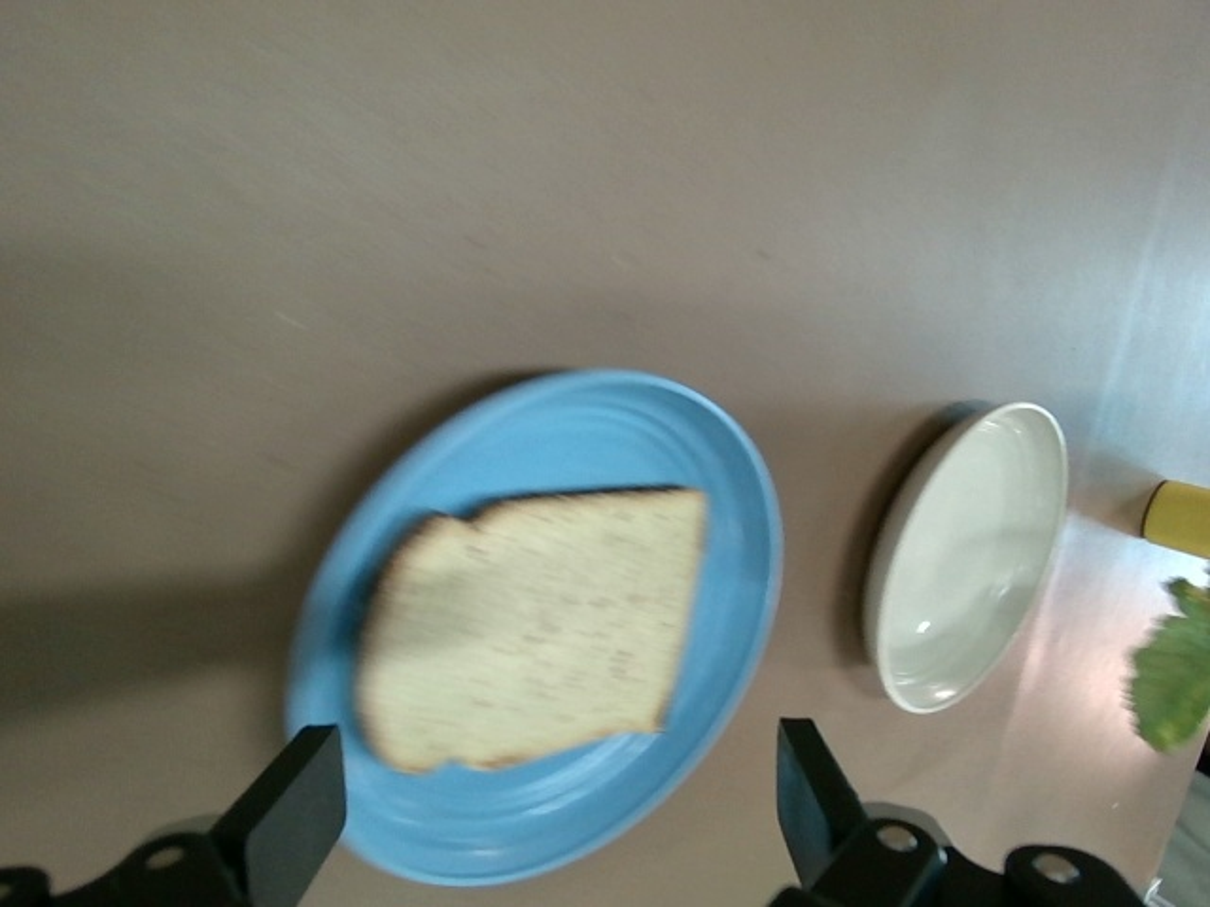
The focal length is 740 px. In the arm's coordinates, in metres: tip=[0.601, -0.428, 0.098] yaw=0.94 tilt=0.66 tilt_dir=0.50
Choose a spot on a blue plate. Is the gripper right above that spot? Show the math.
Blue plate: at (573, 429)
Where the gripper would land: (414, 580)
Offset right in the picture ≈ 0.068 m
Offset up in the picture ≈ 0.035 m
Picture right, in the arm's axes = (cos(yaw), sin(yaw)) = (cos(0.94), sin(0.94)) = (0.590, 0.808)
Picture up, in the arm's axes = (-sin(yaw), cos(yaw)) = (-0.808, 0.590)
Move = offset right × picture right + offset up × picture up = 0.068 × (0.590, 0.808) + 0.035 × (-0.808, 0.590) = (0.012, 0.076) m
New position = tip + move = (0.601, -0.428) + (0.012, 0.076) = (0.613, -0.352) m
Distance to move = √(0.012² + 0.076²) = 0.077 m
Lined up (within 0.02 m)? 0.077 ≥ 0.02, so no
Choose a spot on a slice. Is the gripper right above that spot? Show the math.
Slice: at (526, 624)
Where the gripper would land: (414, 580)
Offset right in the picture ≈ 0.039 m
Offset up in the picture ≈ -0.032 m
Picture right, in the arm's axes = (cos(yaw), sin(yaw)) = (cos(0.94), sin(0.94)) = (0.590, 0.808)
Picture up, in the arm's axes = (-sin(yaw), cos(yaw)) = (-0.808, 0.590)
Move = offset right × picture right + offset up × picture up = 0.039 × (0.590, 0.808) + (-0.032) × (-0.808, 0.590) = (0.049, 0.013) m
New position = tip + move = (0.601, -0.428) + (0.049, 0.013) = (0.650, -0.415) m
Distance to move = √(0.049² + 0.013²) = 0.051 m
Lined up (within 0.02 m)? 0.051 ≥ 0.02, so no
